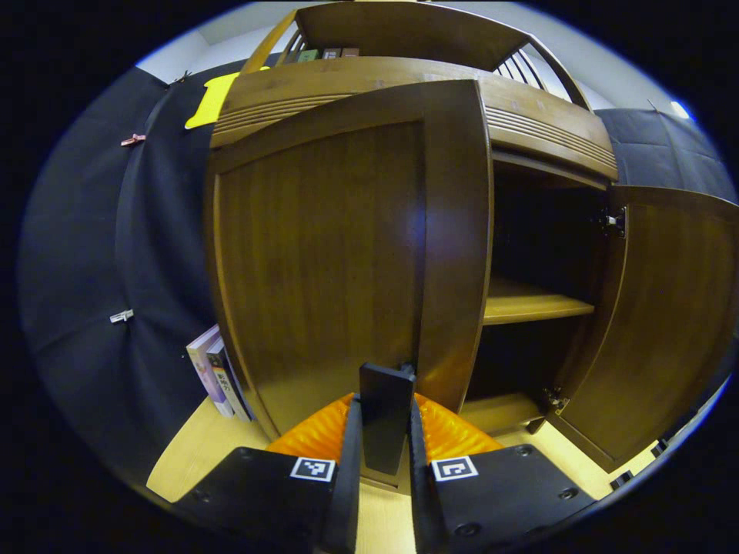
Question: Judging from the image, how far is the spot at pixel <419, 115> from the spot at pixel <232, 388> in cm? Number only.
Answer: 63.0

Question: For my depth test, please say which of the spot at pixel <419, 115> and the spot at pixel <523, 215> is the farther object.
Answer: spot at pixel <523, 215>

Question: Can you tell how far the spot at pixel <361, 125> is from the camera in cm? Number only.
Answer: 12.9

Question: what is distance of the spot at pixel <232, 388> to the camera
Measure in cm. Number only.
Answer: 45.2

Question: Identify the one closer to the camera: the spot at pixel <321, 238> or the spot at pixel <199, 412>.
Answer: spot at pixel <321, 238>

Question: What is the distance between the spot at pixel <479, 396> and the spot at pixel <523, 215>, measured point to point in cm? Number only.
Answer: 50.3

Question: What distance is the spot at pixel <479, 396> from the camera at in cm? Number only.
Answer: 47.2

